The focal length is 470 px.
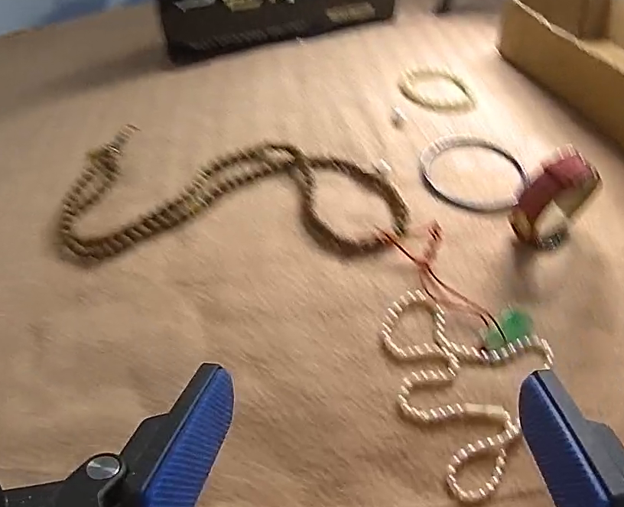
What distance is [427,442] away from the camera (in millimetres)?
193

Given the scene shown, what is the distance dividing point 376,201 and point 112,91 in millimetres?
278

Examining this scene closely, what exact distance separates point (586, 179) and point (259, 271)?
0.19 metres

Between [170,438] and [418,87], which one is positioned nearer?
[170,438]

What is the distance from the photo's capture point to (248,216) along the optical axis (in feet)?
0.93

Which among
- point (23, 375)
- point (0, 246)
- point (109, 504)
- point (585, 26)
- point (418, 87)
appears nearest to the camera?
point (109, 504)

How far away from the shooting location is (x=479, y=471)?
0.18m

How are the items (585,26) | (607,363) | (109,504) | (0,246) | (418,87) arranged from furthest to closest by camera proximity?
(585,26)
(418,87)
(0,246)
(607,363)
(109,504)

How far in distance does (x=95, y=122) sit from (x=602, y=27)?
0.53 m

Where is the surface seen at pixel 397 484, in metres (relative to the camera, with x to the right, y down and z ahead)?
(0.034, 0.100, 0.183)

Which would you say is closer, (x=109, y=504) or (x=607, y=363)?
(x=109, y=504)

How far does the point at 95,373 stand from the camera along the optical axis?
0.23m

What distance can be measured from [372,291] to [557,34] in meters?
0.25

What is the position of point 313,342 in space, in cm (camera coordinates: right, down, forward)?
(0.1, 4.3, 22.9)

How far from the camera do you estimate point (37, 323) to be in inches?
9.62

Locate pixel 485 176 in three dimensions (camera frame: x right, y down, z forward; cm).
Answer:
(11.3, -5.1, 29.3)

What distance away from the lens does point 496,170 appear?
29.6cm

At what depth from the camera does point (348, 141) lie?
0.32m

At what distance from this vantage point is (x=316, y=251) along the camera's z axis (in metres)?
0.26

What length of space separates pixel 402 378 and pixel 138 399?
0.13 metres

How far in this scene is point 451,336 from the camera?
0.23m

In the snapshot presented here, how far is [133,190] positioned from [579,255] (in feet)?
0.95
